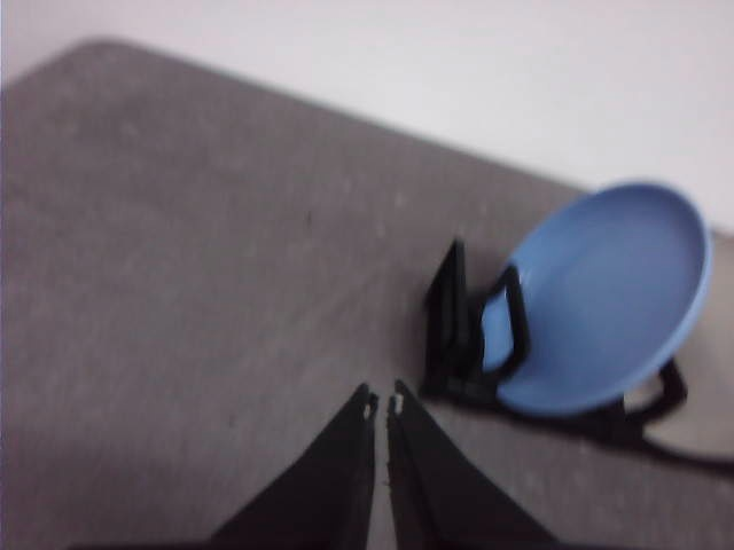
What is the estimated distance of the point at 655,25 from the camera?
25.51 inches

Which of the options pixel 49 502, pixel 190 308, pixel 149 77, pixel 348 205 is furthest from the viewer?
pixel 149 77

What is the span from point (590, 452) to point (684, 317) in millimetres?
162

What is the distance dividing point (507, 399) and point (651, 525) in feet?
0.459

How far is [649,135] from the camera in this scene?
2.423ft

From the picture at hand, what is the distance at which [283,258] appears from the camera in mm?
483

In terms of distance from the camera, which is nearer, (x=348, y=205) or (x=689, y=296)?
(x=689, y=296)

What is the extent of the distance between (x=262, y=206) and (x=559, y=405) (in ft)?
1.108

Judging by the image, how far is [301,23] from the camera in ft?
2.251

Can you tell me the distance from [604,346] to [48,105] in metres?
0.587

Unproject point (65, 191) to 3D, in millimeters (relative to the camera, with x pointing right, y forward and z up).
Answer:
(-281, 466, 73)

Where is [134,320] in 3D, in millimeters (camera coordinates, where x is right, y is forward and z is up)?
(-183, 388, -34)

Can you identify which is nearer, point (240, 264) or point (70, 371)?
point (70, 371)

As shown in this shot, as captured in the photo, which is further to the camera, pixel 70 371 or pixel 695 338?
pixel 695 338

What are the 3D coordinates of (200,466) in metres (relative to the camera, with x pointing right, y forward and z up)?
(-0.112, 0.324, -0.119)

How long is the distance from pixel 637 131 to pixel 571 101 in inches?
4.18

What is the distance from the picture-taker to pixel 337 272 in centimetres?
49.2

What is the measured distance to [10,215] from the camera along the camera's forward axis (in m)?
0.427

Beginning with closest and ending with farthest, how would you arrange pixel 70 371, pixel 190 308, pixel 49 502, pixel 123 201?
pixel 49 502 → pixel 70 371 → pixel 190 308 → pixel 123 201

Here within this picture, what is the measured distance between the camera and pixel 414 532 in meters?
0.082

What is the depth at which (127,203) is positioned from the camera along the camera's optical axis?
47.7 centimetres

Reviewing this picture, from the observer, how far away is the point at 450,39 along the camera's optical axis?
682 millimetres

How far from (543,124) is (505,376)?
0.474 meters
